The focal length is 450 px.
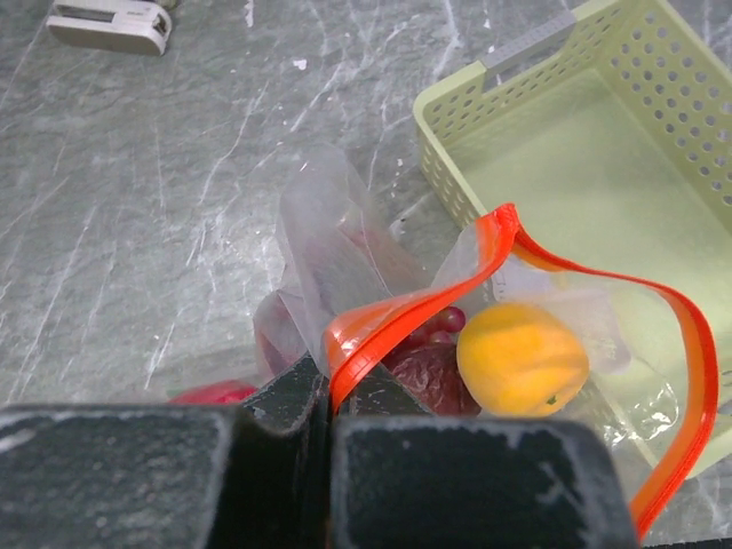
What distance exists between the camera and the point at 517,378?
0.704 feet

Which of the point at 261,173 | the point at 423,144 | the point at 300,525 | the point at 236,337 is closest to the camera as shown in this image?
the point at 300,525

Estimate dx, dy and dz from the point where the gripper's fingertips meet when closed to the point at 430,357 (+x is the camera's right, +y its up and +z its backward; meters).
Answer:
(0.035, -0.025, -0.099)

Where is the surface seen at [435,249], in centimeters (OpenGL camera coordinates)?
(5.9, 2.3, -37.5)

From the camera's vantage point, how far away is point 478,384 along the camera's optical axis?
22.3 cm

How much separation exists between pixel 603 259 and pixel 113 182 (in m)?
0.426

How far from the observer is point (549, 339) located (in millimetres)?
220

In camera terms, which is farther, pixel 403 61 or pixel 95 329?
pixel 403 61

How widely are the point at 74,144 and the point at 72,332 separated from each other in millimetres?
171

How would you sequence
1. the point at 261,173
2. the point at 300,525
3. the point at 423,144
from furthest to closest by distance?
the point at 261,173 → the point at 423,144 → the point at 300,525

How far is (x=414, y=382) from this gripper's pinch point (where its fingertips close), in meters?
0.106

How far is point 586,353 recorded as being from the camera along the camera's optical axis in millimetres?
231

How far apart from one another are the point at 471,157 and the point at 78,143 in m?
0.355

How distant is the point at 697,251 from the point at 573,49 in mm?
194

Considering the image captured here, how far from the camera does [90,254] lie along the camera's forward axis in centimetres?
38.1

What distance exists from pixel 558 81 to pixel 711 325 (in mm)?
241

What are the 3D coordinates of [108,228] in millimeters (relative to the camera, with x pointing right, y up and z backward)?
(-223, 43, -386)

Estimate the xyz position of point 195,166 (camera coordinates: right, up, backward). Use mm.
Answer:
(-151, 99, -396)

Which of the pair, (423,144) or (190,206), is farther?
(190,206)

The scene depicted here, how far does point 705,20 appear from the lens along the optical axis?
41.6 centimetres

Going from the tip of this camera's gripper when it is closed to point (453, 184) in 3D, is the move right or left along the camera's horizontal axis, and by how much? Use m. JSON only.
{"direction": "right", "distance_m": 0.061}

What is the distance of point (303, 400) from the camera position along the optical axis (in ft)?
0.276

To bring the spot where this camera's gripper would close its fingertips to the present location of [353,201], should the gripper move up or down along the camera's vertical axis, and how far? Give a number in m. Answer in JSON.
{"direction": "up", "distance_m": 0.081}

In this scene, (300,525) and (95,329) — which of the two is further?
(95,329)

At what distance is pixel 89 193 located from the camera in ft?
1.288

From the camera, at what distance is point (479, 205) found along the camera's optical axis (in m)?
0.296

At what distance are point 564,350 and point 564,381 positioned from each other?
0.015m
